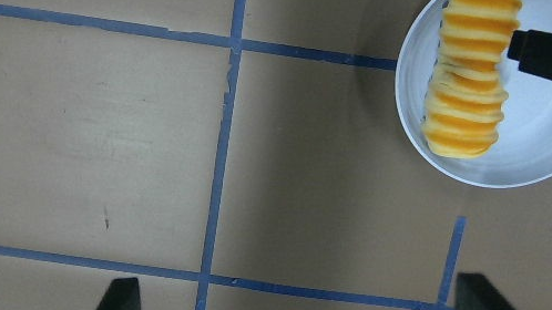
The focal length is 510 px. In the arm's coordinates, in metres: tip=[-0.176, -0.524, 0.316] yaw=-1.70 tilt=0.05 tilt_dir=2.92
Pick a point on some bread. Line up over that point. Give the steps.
Bread: pixel (467, 72)
Where the gripper would land: (271, 106)
Error right in the picture ≈ 0.160 m
Error up in the picture ≈ 0.034 m
Picture right, in the arm's axes = (cos(yaw), sin(yaw)) = (cos(-1.70), sin(-1.70)) = (-0.129, -0.992)
Picture up, in the arm's axes = (-sin(yaw), cos(yaw)) = (0.992, -0.129)
Move = error right × picture right + error up × picture up = 0.160 × (-0.129, -0.992) + 0.034 × (0.992, -0.129) = (0.013, -0.163) m
Target = tip + move = (-0.176, -0.524) + (0.013, -0.163) = (-0.163, -0.687) m
Distance to move = √(0.013² + (-0.163)²) = 0.164 m
Lined up to begin with (within 0.02 m)? 0.164 ≥ 0.02, so no
